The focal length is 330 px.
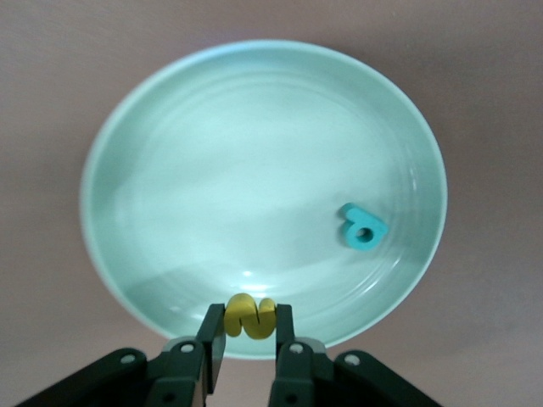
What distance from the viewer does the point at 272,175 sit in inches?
7.50

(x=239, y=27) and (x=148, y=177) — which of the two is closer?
(x=239, y=27)

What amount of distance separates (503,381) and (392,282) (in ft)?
0.628

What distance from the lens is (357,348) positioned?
10.42 inches

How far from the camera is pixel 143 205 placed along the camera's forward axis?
190 millimetres

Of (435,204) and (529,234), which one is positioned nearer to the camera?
(435,204)

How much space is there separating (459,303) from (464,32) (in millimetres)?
190

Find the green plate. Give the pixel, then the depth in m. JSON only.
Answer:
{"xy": [169, 169], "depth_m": 0.183}

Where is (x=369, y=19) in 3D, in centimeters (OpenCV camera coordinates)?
(4.7, -9.2, 16.0)

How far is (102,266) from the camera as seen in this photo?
18.4 cm

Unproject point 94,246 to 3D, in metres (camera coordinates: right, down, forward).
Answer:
(-0.098, 0.023, 0.179)

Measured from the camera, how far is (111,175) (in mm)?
170

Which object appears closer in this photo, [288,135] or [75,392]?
[75,392]

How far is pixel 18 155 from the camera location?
180 millimetres

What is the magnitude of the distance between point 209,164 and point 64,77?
3.30 inches

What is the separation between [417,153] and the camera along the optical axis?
0.173 m

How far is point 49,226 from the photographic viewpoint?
0.201 metres

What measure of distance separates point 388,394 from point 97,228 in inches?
6.30
